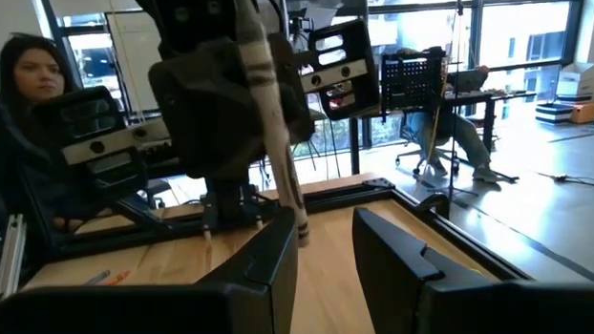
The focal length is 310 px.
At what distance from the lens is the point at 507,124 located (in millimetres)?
4481

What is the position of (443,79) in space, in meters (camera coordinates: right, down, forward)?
(1.121, -0.667, 2.340)

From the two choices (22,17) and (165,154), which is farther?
(22,17)

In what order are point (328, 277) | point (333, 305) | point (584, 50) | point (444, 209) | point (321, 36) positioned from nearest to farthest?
point (321, 36)
point (333, 305)
point (328, 277)
point (444, 209)
point (584, 50)

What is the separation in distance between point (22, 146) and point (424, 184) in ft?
9.287

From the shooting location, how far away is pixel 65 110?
153 mm

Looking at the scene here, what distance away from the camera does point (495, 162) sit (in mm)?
3247

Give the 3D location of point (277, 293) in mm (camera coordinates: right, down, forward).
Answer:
(-4, 25, 61)

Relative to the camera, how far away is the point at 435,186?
278.1cm

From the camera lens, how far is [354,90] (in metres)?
0.204

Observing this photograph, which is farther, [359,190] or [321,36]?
[359,190]

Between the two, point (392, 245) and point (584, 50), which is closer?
point (392, 245)

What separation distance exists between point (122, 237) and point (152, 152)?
1.842 ft

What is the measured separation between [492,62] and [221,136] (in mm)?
5051

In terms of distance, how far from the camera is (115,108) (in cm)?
16.1

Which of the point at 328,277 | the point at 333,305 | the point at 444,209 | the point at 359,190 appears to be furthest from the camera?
the point at 359,190

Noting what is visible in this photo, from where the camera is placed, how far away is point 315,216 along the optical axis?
676 millimetres

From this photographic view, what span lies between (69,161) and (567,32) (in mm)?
5982

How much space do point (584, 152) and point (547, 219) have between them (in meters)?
1.801

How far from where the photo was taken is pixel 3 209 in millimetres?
548

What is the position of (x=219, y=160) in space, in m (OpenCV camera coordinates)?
(-0.036, -0.003, 0.145)

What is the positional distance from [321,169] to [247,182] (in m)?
2.633

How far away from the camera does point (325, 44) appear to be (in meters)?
0.192
